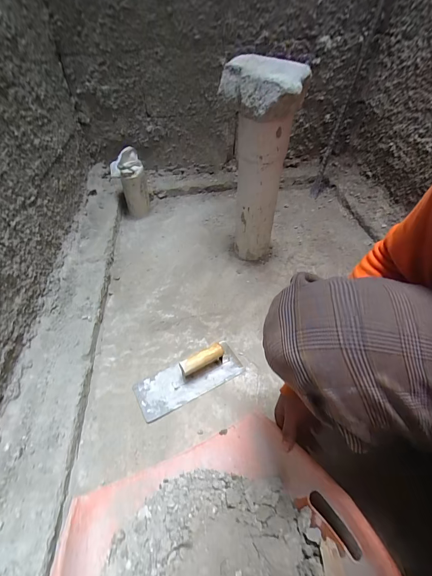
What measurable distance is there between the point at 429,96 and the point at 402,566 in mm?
1159

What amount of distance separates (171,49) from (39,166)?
694mm

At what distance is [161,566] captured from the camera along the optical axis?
15.93 inches

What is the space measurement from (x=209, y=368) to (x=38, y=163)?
2.340ft

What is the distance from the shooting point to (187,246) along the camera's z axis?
3.396 feet

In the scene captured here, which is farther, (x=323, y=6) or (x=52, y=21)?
(x=323, y=6)

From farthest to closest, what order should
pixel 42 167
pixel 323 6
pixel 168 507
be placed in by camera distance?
1. pixel 323 6
2. pixel 42 167
3. pixel 168 507

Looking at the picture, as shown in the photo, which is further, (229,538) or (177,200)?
(177,200)

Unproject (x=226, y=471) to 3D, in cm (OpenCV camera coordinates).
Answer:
(1.7, 33.1, 51.1)

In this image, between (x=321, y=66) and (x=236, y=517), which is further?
(x=321, y=66)

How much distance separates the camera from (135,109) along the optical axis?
1144 mm

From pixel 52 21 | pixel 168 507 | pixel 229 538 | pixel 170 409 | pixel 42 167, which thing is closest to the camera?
pixel 229 538

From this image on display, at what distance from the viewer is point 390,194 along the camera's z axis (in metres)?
1.09

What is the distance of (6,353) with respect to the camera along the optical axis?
559mm

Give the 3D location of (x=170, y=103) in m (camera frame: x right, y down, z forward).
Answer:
(-0.184, -0.738, 1.159)

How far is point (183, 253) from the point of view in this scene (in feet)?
3.31

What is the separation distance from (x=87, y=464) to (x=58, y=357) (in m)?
0.24

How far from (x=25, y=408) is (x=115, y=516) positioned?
0.906 feet

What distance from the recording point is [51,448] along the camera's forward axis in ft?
1.67

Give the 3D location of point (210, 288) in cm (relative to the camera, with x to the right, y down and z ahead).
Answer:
(-1.8, 0.3, 87.4)

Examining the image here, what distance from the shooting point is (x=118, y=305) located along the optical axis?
827 millimetres

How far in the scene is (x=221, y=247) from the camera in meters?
1.02

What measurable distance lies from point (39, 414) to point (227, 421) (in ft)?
1.25
